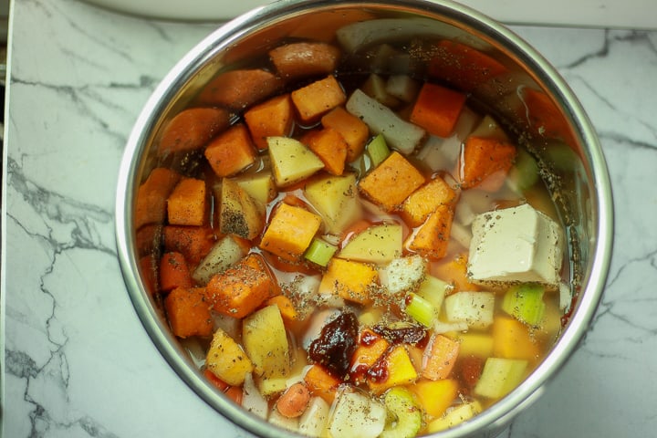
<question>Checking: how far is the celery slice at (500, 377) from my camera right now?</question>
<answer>Estimated at 19 in.</answer>
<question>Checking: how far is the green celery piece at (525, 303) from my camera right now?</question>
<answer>Estimated at 19 in.</answer>
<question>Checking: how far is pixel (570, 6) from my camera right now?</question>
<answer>Estimated at 21 in.</answer>
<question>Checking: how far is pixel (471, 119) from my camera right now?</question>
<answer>Estimated at 21 in.</answer>
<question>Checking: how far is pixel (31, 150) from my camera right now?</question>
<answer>Estimated at 20 in.</answer>
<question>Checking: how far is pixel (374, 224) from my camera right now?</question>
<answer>Estimated at 20 in.</answer>
